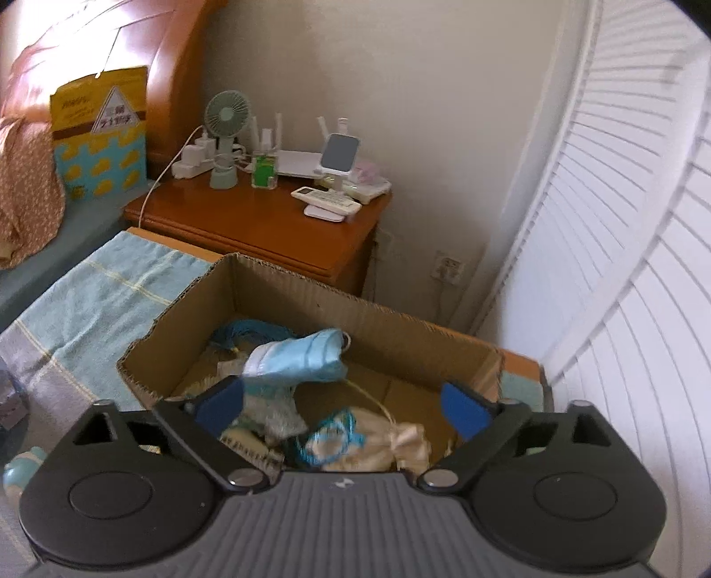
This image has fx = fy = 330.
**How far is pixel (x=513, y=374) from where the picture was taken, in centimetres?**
29.7

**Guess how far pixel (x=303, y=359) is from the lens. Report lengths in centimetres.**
19.9

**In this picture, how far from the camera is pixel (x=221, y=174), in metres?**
0.630

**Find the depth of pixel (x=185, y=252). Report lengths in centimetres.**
37.0

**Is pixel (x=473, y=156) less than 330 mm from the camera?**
No.

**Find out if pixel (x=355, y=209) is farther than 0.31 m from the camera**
Yes.

